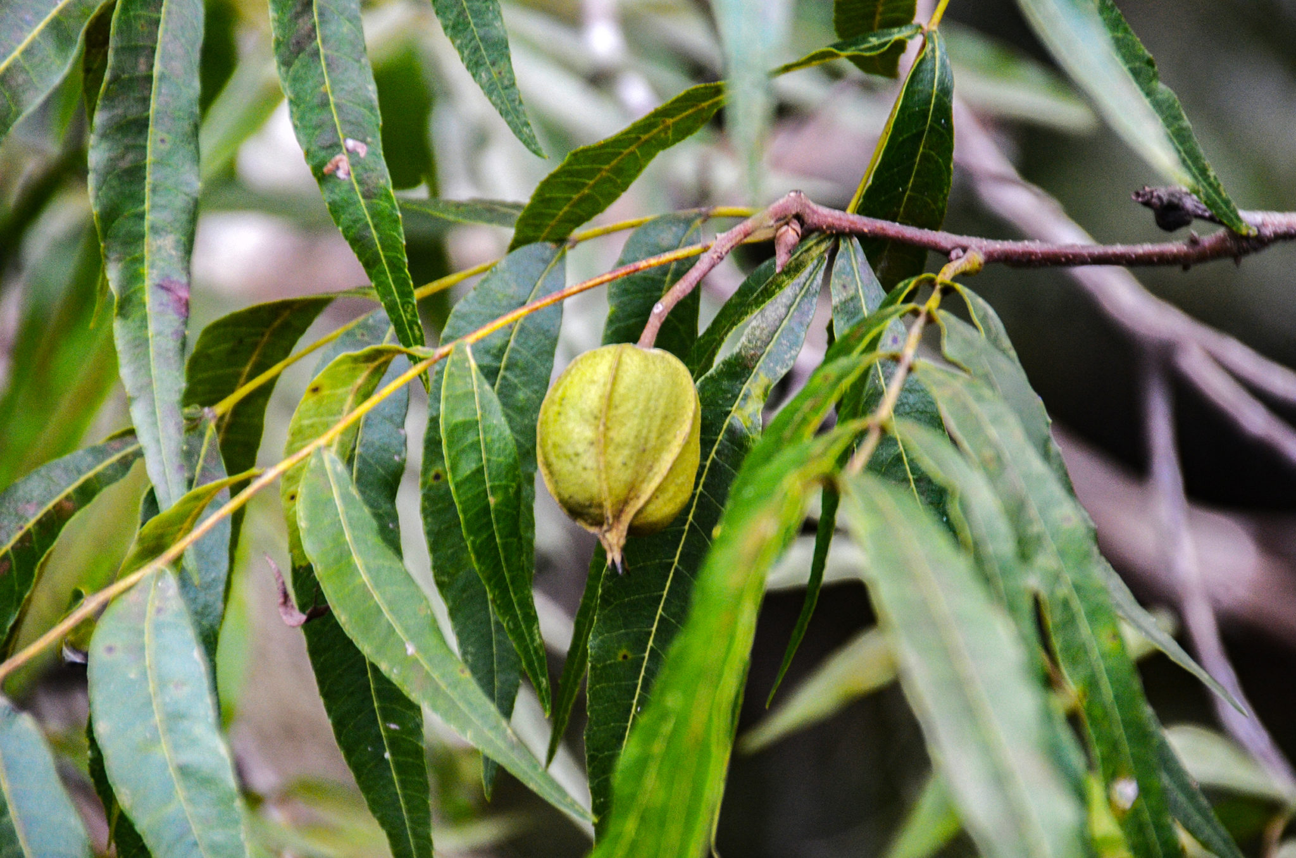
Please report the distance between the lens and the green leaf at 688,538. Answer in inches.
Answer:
8.3 inches
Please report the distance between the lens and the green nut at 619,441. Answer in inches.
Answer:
7.8 inches
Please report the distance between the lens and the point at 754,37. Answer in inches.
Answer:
6.5 inches
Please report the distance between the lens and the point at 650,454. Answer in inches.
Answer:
7.8 inches
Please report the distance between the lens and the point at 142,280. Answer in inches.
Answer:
7.9 inches
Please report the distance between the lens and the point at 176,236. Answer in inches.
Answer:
8.0 inches
